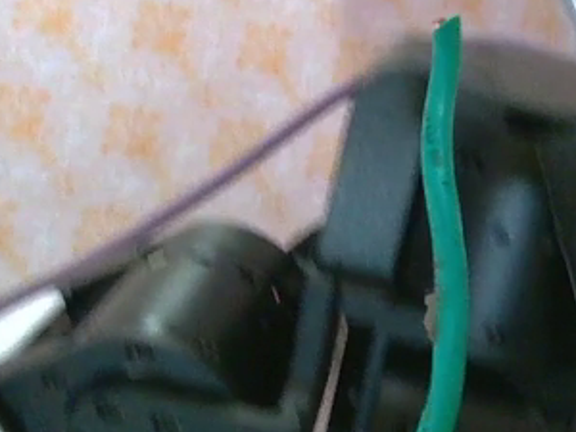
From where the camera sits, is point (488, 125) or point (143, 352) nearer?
point (488, 125)

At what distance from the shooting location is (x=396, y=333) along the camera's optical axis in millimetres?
174

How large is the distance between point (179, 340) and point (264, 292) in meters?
0.036

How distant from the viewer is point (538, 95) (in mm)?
153

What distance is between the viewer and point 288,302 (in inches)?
8.58

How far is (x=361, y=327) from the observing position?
0.585ft

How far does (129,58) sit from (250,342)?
521 millimetres

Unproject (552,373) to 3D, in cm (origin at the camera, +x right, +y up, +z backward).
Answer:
(5.8, -3.5, -16.0)

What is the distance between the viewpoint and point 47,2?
0.650 metres

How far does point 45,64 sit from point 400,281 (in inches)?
21.85

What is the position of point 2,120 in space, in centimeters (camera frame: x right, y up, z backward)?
(-23.4, 8.0, -64.9)

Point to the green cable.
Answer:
[452,319]

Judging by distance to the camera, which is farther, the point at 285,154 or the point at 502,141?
the point at 285,154

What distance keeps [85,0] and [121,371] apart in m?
0.537

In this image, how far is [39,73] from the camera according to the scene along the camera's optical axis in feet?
2.144

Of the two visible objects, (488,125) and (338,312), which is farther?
(338,312)

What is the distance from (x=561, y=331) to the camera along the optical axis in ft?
0.510

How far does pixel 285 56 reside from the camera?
0.708 m
